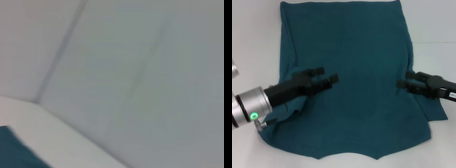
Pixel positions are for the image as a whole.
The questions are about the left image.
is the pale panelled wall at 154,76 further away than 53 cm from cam yes
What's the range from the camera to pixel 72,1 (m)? I'd estimate 1.155 m.
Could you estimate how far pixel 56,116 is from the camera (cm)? The depth is 113.2 cm.
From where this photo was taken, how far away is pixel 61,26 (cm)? 116.3 cm, roughly.
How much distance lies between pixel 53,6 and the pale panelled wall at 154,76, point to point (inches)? It's about 18.3 in.
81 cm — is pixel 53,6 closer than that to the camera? no
